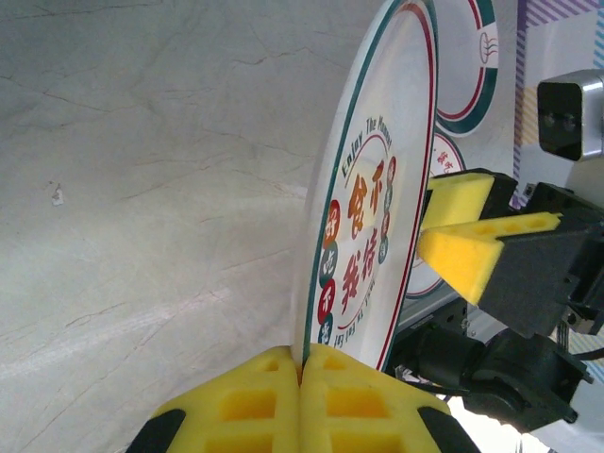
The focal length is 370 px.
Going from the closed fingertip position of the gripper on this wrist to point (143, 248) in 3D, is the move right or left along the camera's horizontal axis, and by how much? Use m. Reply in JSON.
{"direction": "left", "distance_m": 0.095}

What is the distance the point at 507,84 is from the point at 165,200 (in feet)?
1.664

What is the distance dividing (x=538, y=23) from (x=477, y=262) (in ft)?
1.888

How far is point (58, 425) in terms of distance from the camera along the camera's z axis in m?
0.208

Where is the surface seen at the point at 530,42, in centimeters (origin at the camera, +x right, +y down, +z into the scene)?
(36.0, -28.4, 56.4)

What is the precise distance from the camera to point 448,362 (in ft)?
1.268

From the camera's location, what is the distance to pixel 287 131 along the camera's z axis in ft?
0.935

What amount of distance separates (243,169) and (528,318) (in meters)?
0.193

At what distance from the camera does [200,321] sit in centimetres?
25.7

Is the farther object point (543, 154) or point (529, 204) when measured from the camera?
point (543, 154)

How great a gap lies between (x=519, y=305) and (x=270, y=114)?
0.200 metres

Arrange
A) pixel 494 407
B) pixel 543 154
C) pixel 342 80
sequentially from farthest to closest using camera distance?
pixel 543 154
pixel 494 407
pixel 342 80

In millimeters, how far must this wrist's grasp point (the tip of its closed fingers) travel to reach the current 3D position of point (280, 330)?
217

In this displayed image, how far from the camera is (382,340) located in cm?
20.8

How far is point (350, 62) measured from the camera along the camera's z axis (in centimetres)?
32.0

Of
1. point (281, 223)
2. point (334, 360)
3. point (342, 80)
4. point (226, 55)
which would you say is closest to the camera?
point (334, 360)

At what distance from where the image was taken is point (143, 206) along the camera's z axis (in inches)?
8.81

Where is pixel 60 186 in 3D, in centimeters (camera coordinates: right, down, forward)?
(-12.6, -2.2, 19.6)

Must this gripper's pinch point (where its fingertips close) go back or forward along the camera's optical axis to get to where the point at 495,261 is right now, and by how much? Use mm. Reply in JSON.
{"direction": "forward", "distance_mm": 73}

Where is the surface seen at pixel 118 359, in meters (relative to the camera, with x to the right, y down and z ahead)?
(-0.109, 0.080, 0.224)

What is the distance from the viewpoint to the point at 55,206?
19.5cm

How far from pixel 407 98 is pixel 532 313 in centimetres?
11.8

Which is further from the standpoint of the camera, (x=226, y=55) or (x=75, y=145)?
(x=226, y=55)

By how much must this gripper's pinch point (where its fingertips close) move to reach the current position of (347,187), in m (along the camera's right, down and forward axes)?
(0.017, -0.050, 0.040)

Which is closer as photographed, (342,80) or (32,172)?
(32,172)

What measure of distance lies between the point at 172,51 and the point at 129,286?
0.145m

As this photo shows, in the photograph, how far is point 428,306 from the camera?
1.460 feet
